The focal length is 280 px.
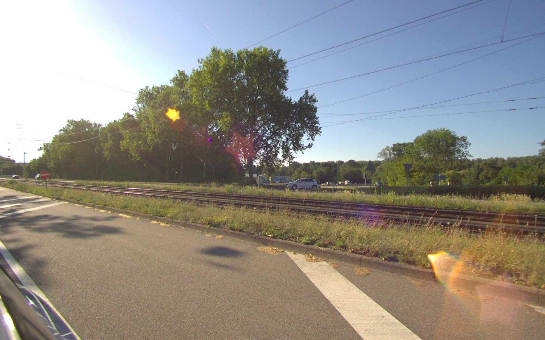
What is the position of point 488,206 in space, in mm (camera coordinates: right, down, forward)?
(8160, 1369, 10468)

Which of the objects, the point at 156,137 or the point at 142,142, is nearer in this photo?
the point at 156,137

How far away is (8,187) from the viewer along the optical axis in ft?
99.9

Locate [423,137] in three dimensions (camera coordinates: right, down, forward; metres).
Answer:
(43.58, -8.54, 79.44)

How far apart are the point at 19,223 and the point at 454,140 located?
89.8m

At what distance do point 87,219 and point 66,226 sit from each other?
4.82 ft

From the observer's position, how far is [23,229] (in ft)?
26.0

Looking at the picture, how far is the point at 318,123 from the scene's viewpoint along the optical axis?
119ft

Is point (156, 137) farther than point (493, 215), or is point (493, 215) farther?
point (156, 137)

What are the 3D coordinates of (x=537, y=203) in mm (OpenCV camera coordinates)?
(9859, 1232, 10363)

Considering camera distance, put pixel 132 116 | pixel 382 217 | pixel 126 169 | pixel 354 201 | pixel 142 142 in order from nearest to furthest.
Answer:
pixel 382 217 < pixel 354 201 < pixel 132 116 < pixel 142 142 < pixel 126 169

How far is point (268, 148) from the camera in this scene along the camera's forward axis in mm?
45864

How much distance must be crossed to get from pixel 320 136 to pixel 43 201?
2856cm

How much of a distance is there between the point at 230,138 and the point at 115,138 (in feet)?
128

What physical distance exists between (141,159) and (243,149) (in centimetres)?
2397

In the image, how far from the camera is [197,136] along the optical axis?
4834cm

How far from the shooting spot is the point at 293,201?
573 inches

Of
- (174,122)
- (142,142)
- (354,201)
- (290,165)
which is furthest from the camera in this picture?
(142,142)

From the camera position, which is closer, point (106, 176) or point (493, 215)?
point (493, 215)

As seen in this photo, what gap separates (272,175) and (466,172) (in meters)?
49.3

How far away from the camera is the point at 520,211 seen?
9.60m

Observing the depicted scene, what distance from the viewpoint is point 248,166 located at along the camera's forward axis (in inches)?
1823

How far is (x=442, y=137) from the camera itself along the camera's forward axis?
77.0m
